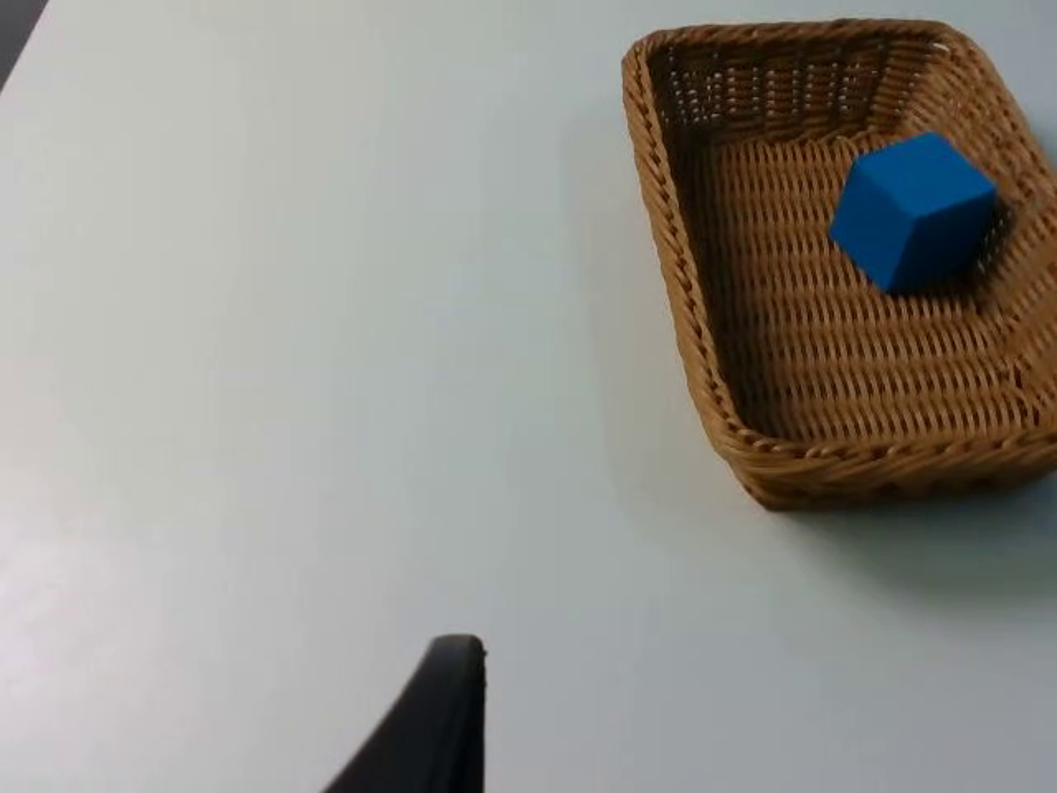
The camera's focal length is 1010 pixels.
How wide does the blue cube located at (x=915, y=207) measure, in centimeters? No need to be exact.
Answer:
8 centimeters
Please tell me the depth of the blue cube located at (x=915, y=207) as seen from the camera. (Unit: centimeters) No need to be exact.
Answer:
49 centimeters
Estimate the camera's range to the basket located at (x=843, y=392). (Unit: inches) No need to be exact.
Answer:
19 inches
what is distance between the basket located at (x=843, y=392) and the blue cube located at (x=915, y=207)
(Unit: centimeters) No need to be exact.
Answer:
9 centimeters
